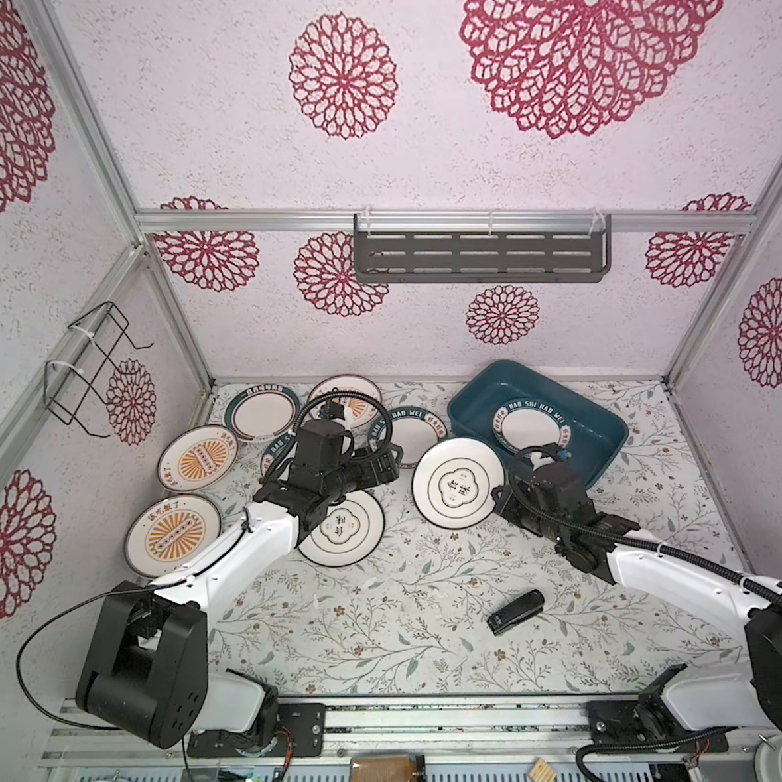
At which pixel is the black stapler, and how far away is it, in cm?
(535, 599), 84.9 cm
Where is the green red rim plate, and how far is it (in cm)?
(257, 413), 117.0 cm
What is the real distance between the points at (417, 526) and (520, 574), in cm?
21.6
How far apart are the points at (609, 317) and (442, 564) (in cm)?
69.9
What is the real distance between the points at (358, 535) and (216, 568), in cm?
48.7
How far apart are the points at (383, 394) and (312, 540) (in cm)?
40.9
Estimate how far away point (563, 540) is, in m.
0.669
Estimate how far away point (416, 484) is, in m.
0.933
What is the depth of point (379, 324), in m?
1.168
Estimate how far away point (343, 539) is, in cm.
96.2
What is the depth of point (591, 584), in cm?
90.9
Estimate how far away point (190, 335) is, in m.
1.161
